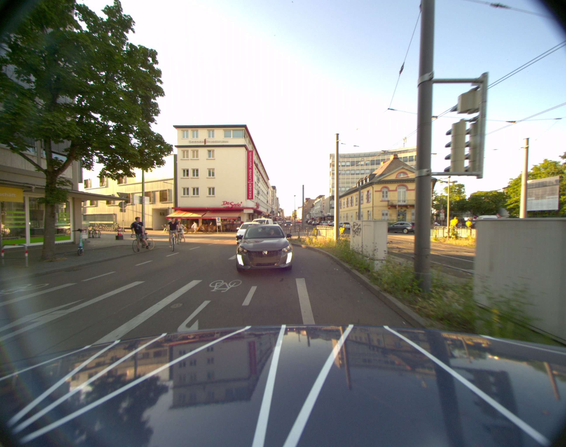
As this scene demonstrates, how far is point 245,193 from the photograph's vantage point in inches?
1192

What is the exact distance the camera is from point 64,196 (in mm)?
7939

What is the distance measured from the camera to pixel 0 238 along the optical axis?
31.0 ft

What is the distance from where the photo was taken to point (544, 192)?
37.3m

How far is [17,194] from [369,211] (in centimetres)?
4384

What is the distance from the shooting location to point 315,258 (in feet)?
28.2

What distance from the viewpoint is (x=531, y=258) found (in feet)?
6.24

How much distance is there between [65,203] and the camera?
26.0ft

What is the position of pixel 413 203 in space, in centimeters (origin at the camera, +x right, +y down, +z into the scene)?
(2344, -392, 3590)

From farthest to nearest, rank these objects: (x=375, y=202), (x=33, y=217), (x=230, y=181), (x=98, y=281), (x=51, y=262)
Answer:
(x=375, y=202) → (x=230, y=181) → (x=33, y=217) → (x=51, y=262) → (x=98, y=281)

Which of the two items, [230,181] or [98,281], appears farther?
[230,181]

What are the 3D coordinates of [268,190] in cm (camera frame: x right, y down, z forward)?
(-536, -1171, 6582)

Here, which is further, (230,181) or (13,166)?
(230,181)

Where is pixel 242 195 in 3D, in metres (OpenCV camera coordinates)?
(-6.36, -4.56, 30.02)

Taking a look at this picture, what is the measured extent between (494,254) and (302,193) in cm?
2559

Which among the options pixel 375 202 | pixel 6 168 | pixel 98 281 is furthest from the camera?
pixel 375 202

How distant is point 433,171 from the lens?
12.3 feet

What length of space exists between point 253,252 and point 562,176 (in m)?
64.9

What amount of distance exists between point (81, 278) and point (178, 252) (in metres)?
4.93

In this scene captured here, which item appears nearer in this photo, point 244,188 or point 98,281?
point 98,281

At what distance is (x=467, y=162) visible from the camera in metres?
4.02

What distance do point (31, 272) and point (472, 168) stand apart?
13024 mm

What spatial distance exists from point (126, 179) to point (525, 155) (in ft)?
75.8
